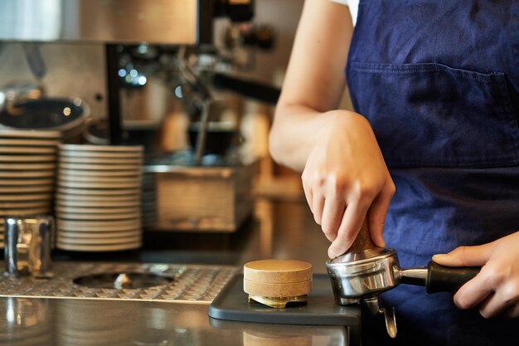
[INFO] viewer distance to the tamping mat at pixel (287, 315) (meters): 1.14
